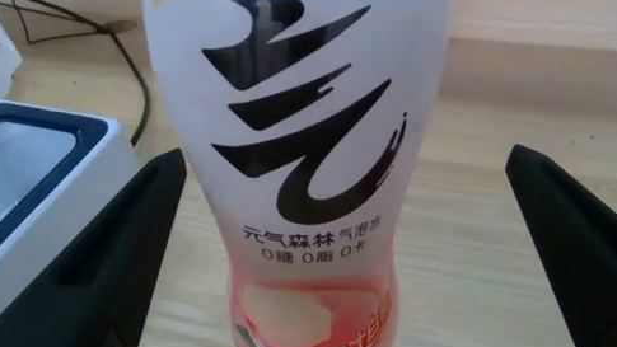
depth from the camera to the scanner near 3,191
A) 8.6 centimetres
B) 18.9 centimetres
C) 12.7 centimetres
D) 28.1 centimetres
B

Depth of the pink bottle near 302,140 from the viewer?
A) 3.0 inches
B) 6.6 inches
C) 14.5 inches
A

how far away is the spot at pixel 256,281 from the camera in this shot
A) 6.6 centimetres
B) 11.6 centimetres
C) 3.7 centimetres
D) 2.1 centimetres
B

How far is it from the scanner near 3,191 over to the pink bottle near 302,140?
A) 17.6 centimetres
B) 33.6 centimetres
A

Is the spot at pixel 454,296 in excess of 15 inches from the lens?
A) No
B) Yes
A

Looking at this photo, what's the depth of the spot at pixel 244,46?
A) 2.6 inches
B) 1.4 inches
A

